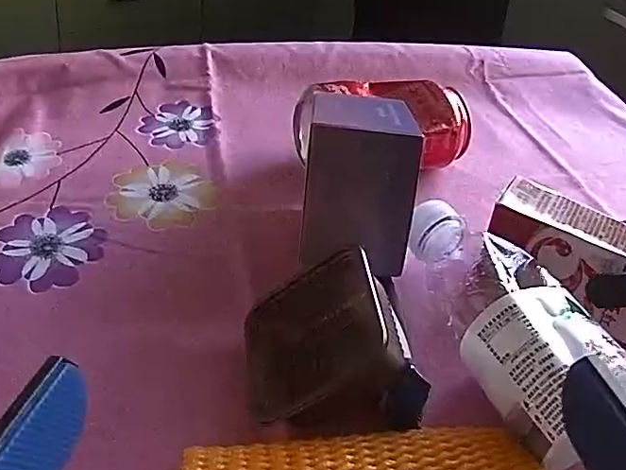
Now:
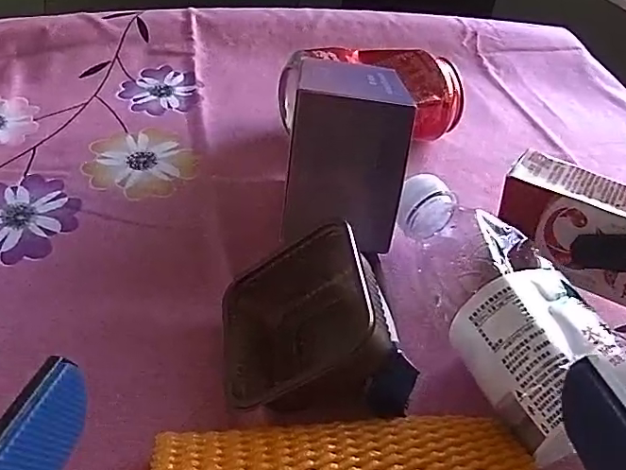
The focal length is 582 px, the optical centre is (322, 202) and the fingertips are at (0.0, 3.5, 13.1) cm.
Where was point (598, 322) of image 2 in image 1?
[600, 334]
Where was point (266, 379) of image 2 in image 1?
[287, 395]
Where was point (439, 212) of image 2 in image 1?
[449, 235]
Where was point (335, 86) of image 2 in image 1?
[347, 119]
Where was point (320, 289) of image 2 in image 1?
[337, 311]
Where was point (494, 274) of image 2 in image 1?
[501, 293]
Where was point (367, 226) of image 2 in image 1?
[380, 250]
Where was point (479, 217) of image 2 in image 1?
[486, 240]
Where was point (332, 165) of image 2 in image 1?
[345, 193]
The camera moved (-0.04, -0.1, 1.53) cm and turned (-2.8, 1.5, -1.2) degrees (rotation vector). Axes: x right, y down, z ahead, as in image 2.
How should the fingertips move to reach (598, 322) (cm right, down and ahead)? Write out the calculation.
Match in image 1: (600, 334)
Lens distortion: too large to triangulate
Depth: about 21.5 cm
Right of the camera: about 11.3 cm
Down from the camera: about 4.9 cm
From the fingertips = (right, down, depth) - fingertips = (11.3, 4.9, 21.5) - (0.0, 3.5, 13.1) = (11.3, 1.4, 8.4) cm
Would the fingertips close on that exact spot? no
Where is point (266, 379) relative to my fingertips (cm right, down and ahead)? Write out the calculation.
Match in image 1: (287, 395)
Lens distortion: too large to triangulate
Depth: about 21.4 cm
Right of the camera: about -2.1 cm
Down from the camera: about 6.7 cm
From the fingertips = (right, down, depth) - fingertips = (-2.1, 6.7, 21.4) - (0.0, 3.5, 13.1) = (-2.1, 3.2, 8.3) cm
Would the fingertips close on that exact spot? no
